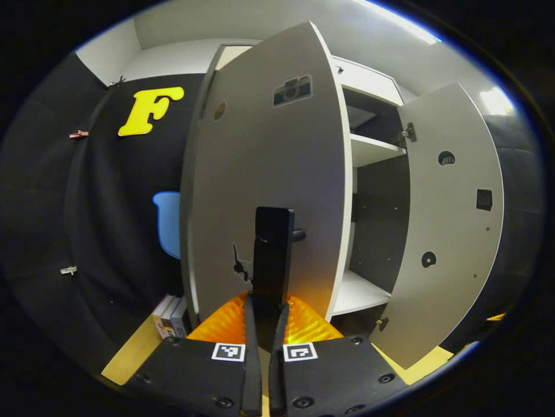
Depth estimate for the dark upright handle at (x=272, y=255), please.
About 99 millimetres

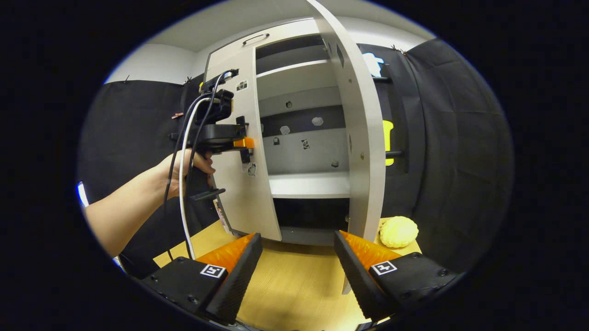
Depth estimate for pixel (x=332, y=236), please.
About 460 millimetres

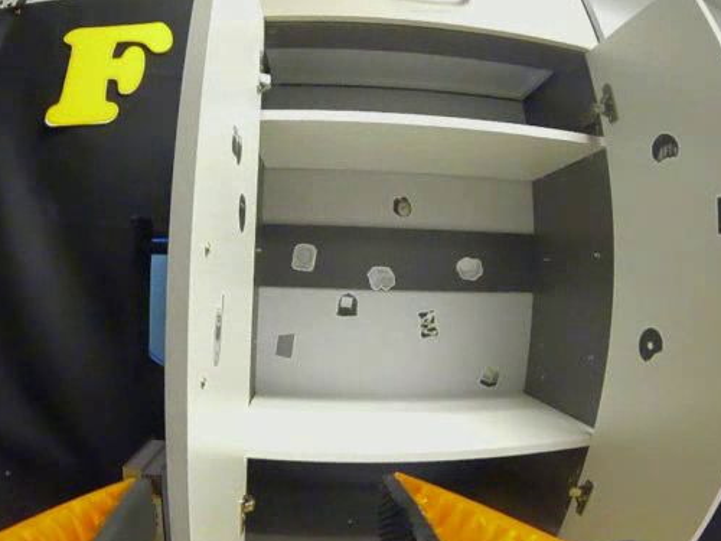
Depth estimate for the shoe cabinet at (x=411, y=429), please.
About 607 millimetres

